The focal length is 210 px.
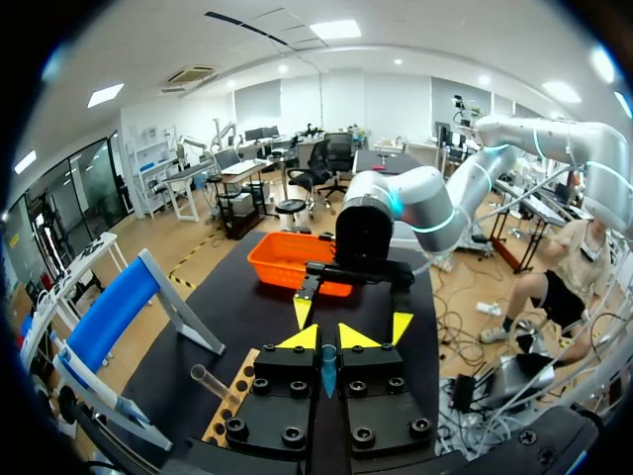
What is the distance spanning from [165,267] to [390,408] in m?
2.576

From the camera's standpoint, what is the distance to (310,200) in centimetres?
264.6

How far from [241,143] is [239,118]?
0.869 m

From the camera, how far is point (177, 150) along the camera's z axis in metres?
2.018

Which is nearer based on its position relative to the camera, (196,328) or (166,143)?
(196,328)

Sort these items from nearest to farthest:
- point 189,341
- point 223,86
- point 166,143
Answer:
1. point 189,341
2. point 166,143
3. point 223,86

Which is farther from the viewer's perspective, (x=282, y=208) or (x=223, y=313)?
(x=282, y=208)

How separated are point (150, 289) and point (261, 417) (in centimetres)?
34.6

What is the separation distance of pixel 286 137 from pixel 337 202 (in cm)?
315.1

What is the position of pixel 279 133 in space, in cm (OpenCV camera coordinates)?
(-128.1, -309.0, 495.9)

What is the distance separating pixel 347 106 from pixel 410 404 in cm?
527.2

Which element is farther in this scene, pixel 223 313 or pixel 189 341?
pixel 223 313

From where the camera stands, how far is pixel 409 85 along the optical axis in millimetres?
3421

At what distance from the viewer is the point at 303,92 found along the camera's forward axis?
417.8cm

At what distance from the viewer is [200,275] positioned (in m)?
1.765

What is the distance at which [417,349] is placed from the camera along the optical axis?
0.397 meters

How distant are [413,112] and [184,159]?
4.644 m

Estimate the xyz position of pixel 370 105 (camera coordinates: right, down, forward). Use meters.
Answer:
(0.995, -3.273, 3.954)

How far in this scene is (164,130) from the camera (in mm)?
3018

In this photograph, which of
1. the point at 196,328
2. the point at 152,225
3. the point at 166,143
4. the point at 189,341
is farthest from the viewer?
the point at 166,143

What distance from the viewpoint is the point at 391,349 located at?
9.8cm

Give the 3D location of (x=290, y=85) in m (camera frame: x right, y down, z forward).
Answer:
(-0.937, -4.139, 4.126)

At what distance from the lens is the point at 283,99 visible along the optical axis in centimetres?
438.8
